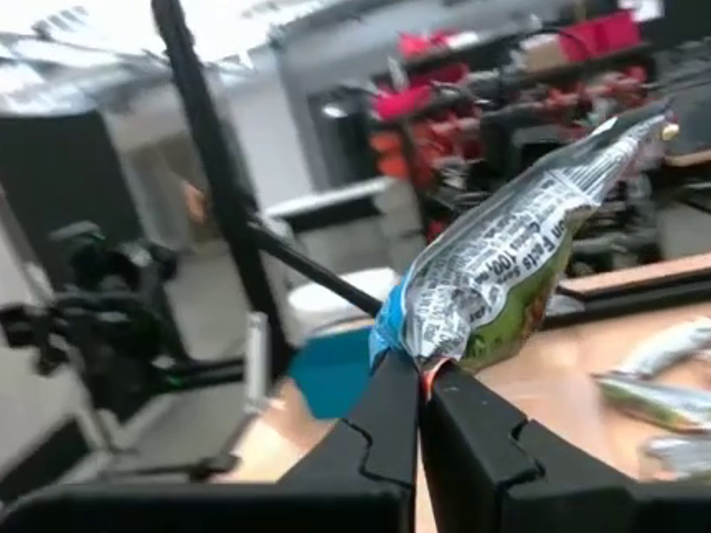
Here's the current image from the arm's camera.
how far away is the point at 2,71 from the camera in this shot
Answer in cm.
301 centimetres.
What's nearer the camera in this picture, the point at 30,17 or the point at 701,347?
The point at 701,347.
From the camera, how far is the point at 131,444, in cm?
267 centimetres.
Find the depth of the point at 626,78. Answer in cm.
205 centimetres.
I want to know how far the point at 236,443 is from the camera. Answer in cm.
66 centimetres.
